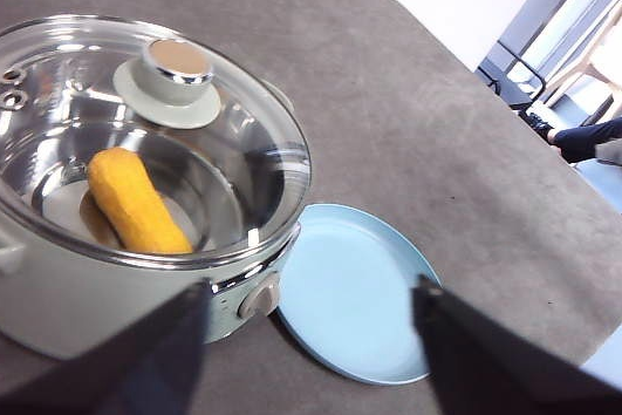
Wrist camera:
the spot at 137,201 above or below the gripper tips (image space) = above
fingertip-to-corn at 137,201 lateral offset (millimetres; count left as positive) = 126
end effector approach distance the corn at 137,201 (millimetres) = 240
